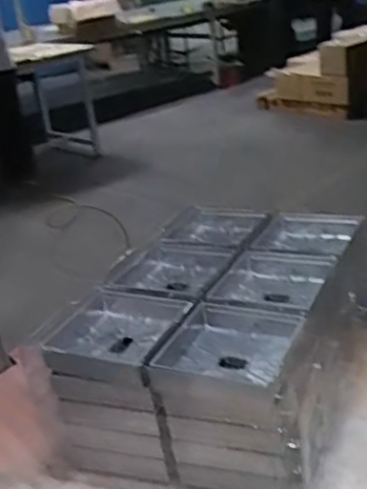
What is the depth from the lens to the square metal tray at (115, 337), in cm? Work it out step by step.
Edges: (44, 358), (191, 304)
Real size parallel to the image plane ≈ 19.2 cm
Size in pixels = √((191 − 44)² + (358 − 304)²) = 157 px
Focal length ≈ 630 px
Depth = focal length × real size / size in pixels = 630 × 19.2 / 157 = 77.0 cm
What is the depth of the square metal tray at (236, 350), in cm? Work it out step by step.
Edges: (150, 364), (303, 319)
Real size parallel to the image plane ≈ 18.0 cm
Size in pixels = √((303 − 150)² + (364 − 319)²) = 159 px
Depth = focal length × real size / size in pixels = 630 × 18.0 / 159 = 71.3 cm
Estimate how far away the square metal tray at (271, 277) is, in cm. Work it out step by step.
Edges: (206, 298), (335, 259)
Real size parallel to the image plane ≈ 17.5 cm
Size in pixels = √((335 − 206)² + (298 − 259)²) = 135 px
Depth = focal length × real size / size in pixels = 630 × 17.5 / 135 = 81.7 cm
